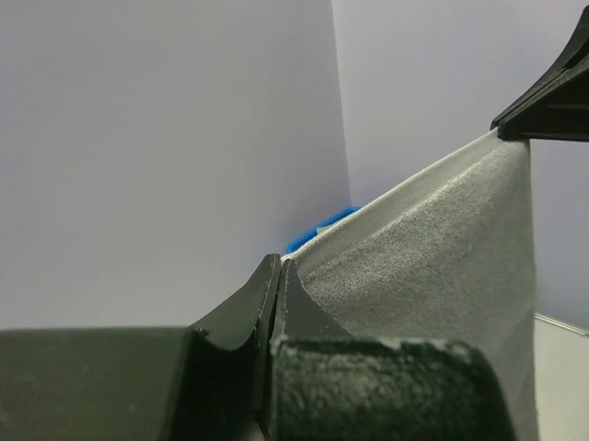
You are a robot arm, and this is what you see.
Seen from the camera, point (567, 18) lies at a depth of 60.3 centimetres.
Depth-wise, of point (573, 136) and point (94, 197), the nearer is point (573, 136).
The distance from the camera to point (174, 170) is 71.7 centimetres.
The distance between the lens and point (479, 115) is 76.4 centimetres.
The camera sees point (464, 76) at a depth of 75.4 centimetres.
